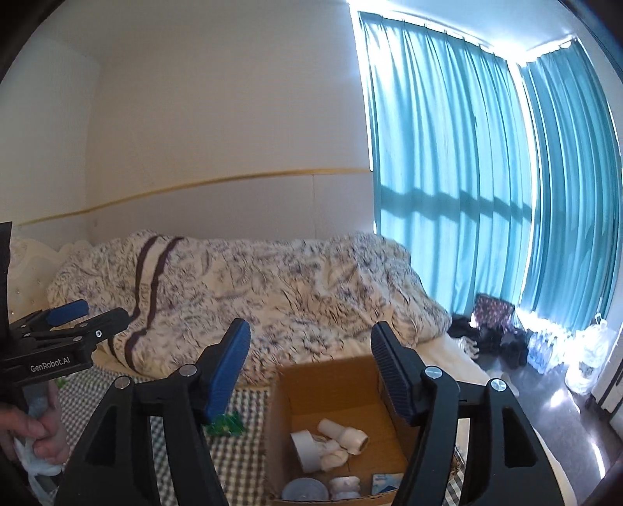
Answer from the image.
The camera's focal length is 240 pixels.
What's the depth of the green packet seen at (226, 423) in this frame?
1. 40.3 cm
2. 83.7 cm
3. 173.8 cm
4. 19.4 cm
1

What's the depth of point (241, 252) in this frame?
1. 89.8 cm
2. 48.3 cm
1

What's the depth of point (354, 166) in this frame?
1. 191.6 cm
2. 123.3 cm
2

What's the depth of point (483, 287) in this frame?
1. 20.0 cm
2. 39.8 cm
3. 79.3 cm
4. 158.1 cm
4

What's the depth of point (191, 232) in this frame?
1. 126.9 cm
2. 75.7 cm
1

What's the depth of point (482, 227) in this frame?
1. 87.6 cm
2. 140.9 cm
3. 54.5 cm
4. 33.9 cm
2

